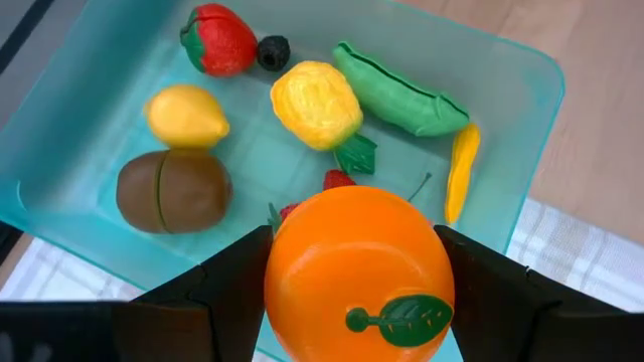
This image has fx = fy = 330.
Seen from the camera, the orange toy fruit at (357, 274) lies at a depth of 6.9 centimetres.
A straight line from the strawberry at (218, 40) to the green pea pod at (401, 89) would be 11.8 centimetres long.
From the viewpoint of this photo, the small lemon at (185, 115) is 18.8 centimetres away.
